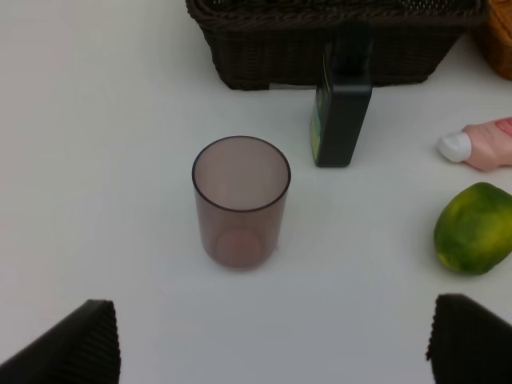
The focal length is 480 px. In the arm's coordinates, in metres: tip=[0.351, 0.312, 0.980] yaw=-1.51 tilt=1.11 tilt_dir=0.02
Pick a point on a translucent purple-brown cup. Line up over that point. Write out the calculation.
Translucent purple-brown cup: pixel (241, 201)
Spot straight below the gripper: below the image
Gap right in the image ≈ 0.000 m
Gap up in the image ≈ 0.206 m
Image right, in the arm's axes = (cos(yaw), sin(yaw)) = (cos(-1.51), sin(-1.51)) = (0.061, -0.998)
Image up, in the arm's axes = (-sin(yaw), cos(yaw)) = (0.998, 0.061)
Move = gap right · image right + gap up · image up = 0.000 · (0.061, -0.998) + 0.206 · (0.998, 0.061) = (0.206, 0.013) m
New position = tip + move = (0.351, 0.312) + (0.206, 0.013) = (0.557, 0.325) m
Distance to move = √(0.206² + 0.013²) = 0.206 m
Lined up already (within 0.02 m)? 0.206 ≥ 0.02, so no
